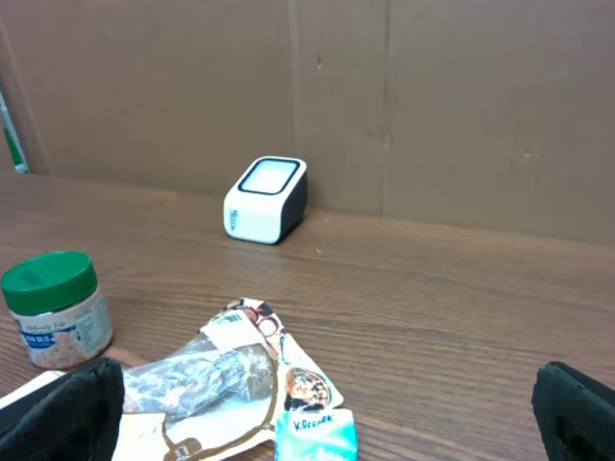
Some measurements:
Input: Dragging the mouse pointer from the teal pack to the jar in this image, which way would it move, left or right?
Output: left
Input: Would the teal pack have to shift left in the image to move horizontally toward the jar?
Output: yes
